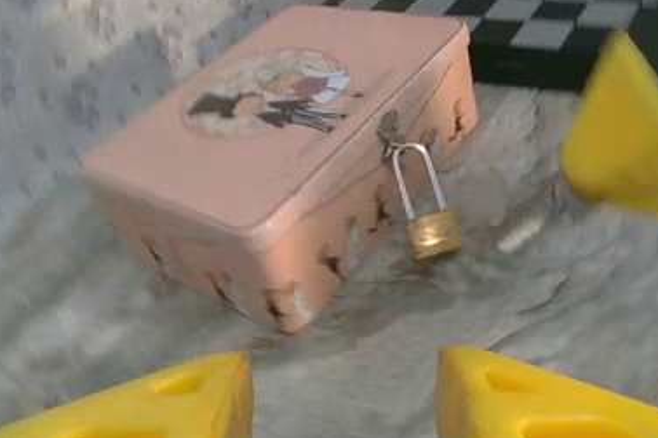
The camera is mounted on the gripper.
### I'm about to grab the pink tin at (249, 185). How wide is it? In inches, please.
About 10.7 inches, judging by the image.

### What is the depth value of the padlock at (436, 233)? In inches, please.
Roughly 16.5 inches from the viewpoint.

